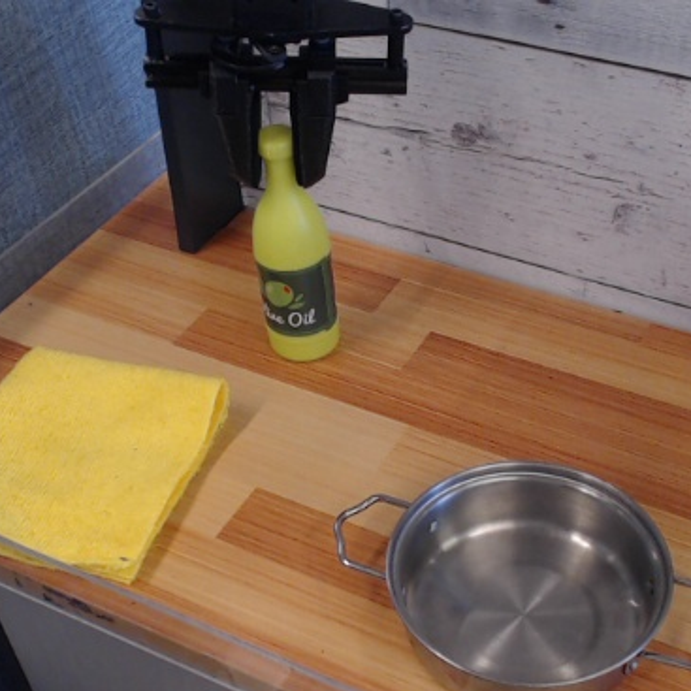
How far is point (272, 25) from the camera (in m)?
0.421
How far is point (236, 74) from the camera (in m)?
0.433
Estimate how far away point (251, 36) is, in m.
0.423
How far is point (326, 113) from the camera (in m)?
0.445
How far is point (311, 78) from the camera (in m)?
0.434
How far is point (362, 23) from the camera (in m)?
0.429
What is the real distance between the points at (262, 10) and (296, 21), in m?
0.013
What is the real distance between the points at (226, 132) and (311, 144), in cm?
3.4
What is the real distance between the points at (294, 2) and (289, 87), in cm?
3.9
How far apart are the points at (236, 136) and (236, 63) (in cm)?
2.9
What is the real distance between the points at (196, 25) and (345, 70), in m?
0.058
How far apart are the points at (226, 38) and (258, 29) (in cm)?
2.4
